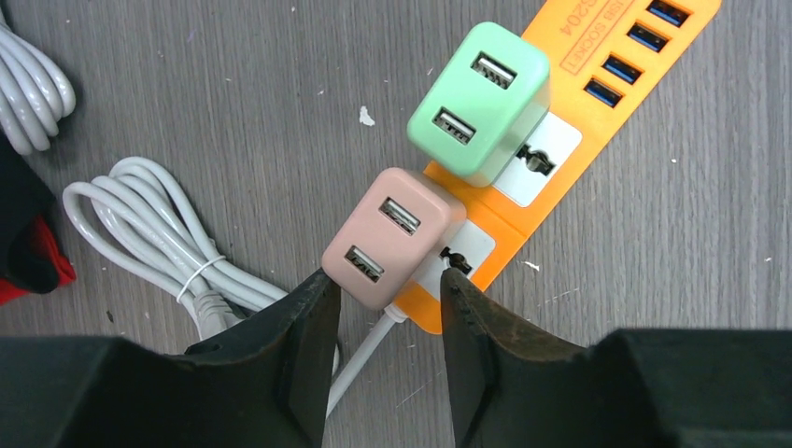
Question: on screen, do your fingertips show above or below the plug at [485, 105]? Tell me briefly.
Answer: In the camera image, the fingertips are below the plug at [485, 105].

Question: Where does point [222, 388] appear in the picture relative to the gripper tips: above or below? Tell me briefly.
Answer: In the picture, point [222, 388] is below the gripper tips.

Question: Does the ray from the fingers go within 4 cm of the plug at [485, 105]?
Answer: no

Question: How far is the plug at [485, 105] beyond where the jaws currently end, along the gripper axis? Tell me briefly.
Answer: Roughly 1.3 cm.

